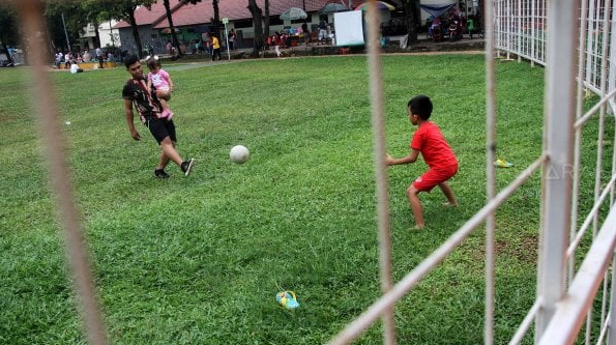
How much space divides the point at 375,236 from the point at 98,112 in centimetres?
885

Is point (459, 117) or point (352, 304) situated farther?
point (459, 117)

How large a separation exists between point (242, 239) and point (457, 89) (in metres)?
6.80

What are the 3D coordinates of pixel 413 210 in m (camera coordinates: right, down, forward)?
(0.71, 0.26, 3.83)

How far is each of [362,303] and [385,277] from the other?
2379 mm

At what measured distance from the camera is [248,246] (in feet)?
12.3

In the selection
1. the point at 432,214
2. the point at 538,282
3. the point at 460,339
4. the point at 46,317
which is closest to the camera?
the point at 538,282

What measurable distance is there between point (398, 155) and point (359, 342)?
342cm

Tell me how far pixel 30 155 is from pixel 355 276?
19.4 ft

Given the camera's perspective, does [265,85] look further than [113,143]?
Yes

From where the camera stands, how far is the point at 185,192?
5282mm

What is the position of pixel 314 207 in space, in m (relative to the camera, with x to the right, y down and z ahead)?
(0.05, 0.27, 4.41)

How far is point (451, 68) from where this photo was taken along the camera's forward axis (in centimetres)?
1302

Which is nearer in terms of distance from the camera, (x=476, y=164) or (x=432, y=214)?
(x=432, y=214)

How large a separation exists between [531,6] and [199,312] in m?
10.5

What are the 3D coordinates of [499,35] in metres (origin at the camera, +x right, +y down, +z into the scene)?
(5.25, -3.75, 15.52)

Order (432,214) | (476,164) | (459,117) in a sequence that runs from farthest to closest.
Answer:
(459,117) > (476,164) > (432,214)

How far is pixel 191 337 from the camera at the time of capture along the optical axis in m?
2.74

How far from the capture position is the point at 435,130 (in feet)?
12.6

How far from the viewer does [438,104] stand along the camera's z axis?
8460 millimetres

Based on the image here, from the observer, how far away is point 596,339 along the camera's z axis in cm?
248

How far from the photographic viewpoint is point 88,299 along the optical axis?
1.26ft

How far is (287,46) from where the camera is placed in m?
30.3
